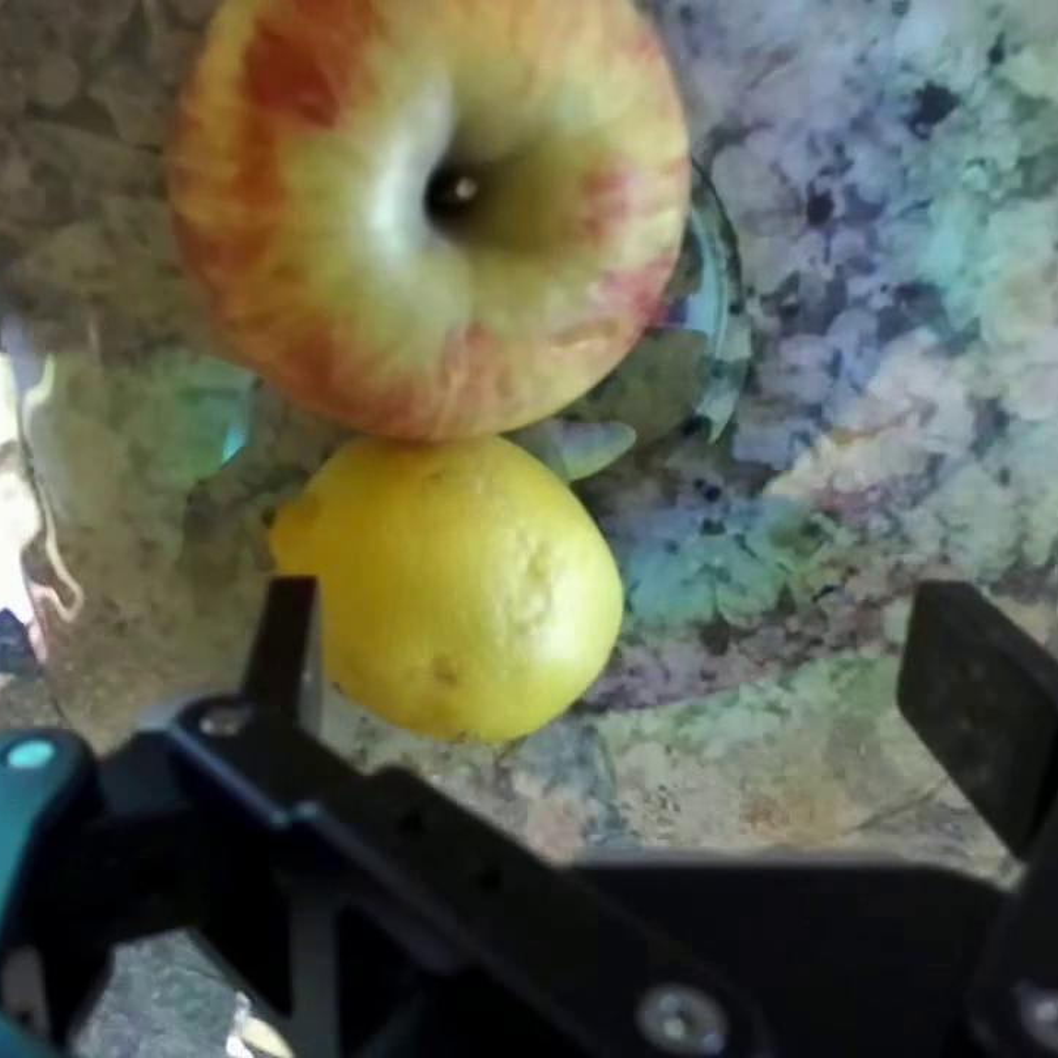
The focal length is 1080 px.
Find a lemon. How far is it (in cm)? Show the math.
Position in the image: (451, 548)
Endpoints: (328, 462), (569, 703)
Size in the image = sqrt((569 - 328)^2 + (703 - 462)^2) = 341 px
Actual size: about 6.1 cm
Depth = focal length * actual size / size in the image = 1080 * 6.1 / 341 = 19.3 cm
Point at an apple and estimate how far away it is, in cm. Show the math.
Position in the image: (432, 144)
Endpoints: (175, 220), (685, 220)
Size in the image = 685 - 175 = 510 px
Actual size: about 7.6 cm
Depth = focal length * actual size / size in the image = 1080 * 7.6 / 510 = 16.1 cm
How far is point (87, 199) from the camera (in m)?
0.223
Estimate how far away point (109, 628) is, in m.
0.252
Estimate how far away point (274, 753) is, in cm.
10.9
